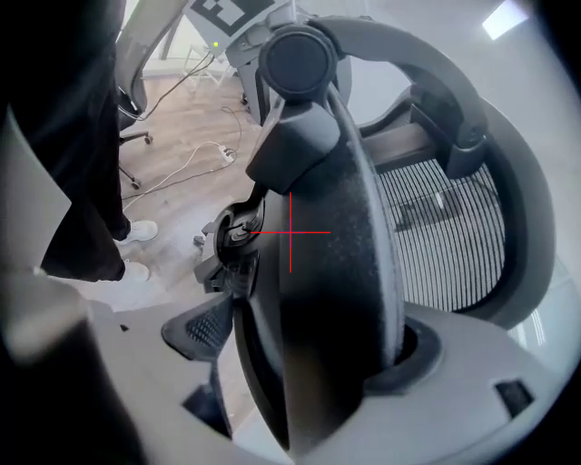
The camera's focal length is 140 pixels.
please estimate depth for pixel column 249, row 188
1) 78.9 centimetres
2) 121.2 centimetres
2)
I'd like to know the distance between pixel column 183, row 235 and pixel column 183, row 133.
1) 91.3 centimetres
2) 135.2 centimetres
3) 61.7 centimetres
1)
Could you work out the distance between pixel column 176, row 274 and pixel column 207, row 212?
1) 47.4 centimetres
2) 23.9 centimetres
1)
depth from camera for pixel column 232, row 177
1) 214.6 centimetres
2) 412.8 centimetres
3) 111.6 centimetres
3)
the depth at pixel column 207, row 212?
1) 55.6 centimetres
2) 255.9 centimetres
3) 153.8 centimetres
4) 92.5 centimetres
4)
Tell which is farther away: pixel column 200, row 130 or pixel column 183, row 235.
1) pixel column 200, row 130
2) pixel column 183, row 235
1)
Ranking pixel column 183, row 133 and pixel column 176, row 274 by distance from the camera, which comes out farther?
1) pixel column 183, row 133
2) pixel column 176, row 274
1)
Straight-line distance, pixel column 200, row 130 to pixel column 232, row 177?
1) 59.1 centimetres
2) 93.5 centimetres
1)
